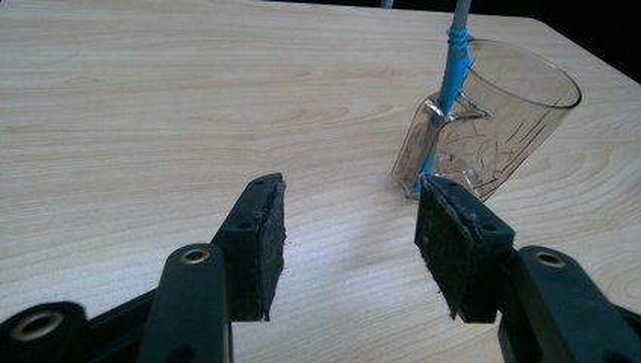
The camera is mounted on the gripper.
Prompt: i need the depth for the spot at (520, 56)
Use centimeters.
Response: That's 22.8 cm.

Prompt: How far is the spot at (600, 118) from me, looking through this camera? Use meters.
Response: It's roughly 0.404 m from the lens.

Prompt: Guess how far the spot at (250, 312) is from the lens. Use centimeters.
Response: About 7.9 cm from the camera.

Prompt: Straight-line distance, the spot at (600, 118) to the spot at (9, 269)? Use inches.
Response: Looks like 22.5 in.

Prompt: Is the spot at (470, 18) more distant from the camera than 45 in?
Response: no

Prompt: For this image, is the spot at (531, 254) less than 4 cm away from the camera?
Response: no

